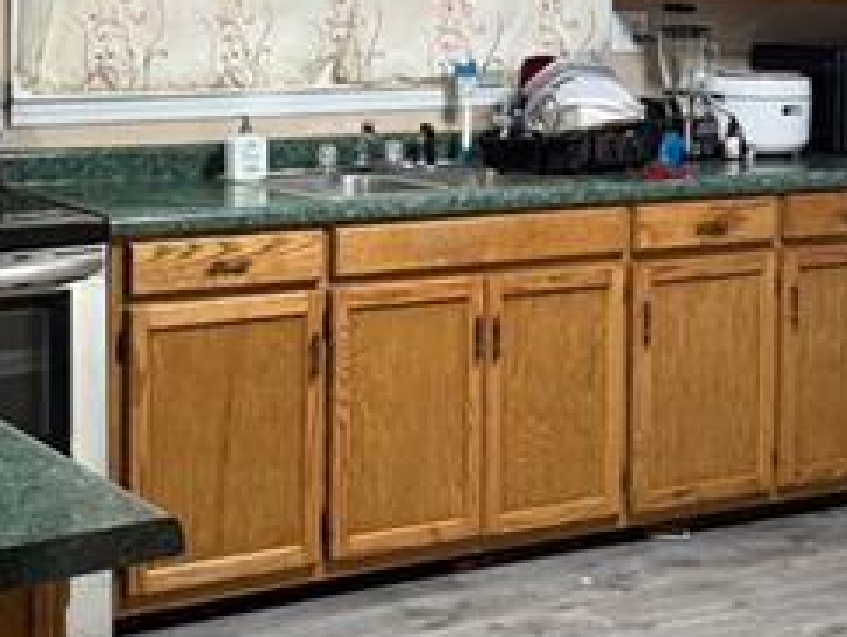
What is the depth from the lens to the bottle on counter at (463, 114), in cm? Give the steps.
Edges: (464, 57), (462, 158)
True span across the line of sight ≈ 27.1 cm
Apparent span = √((464 − 462)² + (158 − 57)²) = 101 px
Focal length ≈ 1820 px
Depth = focal length × true span ÷ apparent span = 1820 × 27.1 ÷ 101 = 488.3 cm
